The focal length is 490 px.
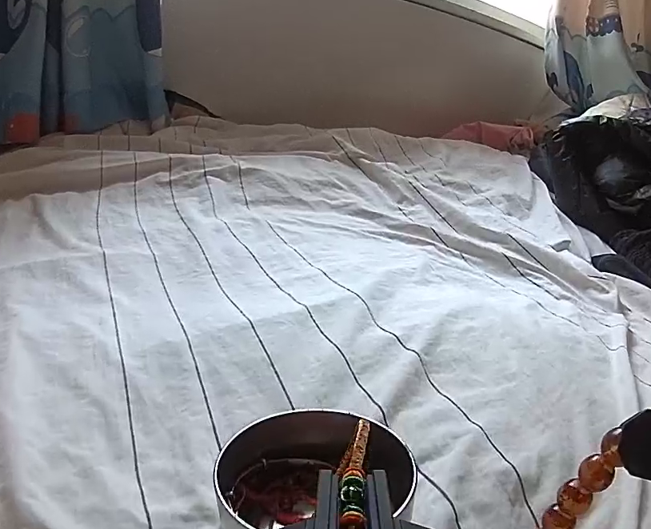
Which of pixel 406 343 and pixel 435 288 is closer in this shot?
pixel 406 343

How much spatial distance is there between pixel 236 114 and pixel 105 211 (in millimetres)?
523

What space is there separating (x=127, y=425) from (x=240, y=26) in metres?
0.959

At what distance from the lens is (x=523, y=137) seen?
1182mm

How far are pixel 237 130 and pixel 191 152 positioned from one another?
169 millimetres

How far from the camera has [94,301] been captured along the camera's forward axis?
415 mm

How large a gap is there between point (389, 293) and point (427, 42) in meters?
0.932

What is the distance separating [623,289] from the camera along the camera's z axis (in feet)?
1.969

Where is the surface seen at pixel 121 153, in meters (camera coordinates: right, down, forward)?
(-0.331, -0.193, 0.750)

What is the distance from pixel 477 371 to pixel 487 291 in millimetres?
213

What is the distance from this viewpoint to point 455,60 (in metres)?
1.218

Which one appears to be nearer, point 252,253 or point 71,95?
point 252,253

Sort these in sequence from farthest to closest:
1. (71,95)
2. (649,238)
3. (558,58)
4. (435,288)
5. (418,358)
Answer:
(558,58), (71,95), (649,238), (435,288), (418,358)

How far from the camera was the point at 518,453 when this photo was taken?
0.282 meters

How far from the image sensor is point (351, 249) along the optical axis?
2.003ft

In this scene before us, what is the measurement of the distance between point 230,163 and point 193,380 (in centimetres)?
52.6

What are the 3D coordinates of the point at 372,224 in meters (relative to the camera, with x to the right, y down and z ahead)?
(0.068, -0.060, 0.727)

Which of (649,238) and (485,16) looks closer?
(649,238)

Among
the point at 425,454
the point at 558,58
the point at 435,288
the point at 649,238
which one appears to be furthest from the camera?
the point at 558,58

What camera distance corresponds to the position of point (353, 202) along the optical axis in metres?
0.768

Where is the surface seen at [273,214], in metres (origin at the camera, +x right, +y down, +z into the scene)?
(-0.073, -0.072, 0.692)

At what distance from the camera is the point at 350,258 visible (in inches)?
22.84

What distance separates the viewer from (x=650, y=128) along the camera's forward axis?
0.748 meters
